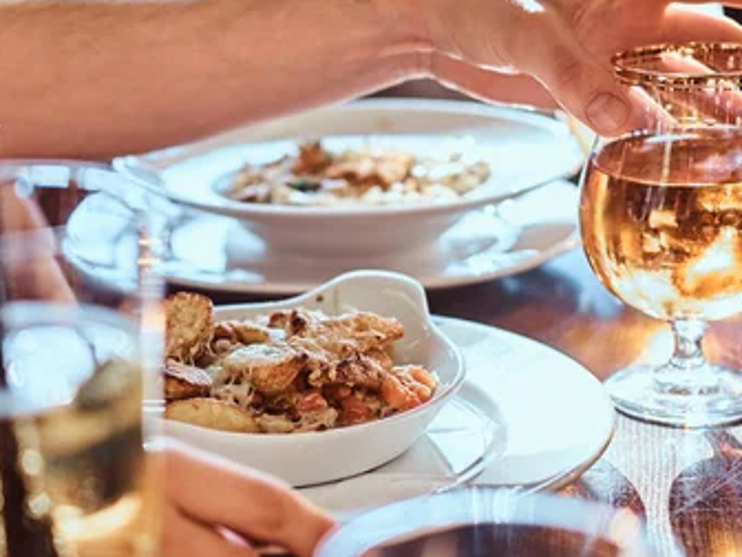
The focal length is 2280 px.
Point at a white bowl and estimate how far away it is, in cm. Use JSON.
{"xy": [354, 127], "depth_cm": 117.1}
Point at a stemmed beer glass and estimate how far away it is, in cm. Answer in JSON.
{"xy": [694, 217], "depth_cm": 81.6}
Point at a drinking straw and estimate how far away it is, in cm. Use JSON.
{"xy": [12, 487], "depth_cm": 57.6}
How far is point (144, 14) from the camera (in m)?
1.063
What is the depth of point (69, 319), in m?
0.578
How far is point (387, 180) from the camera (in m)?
1.060
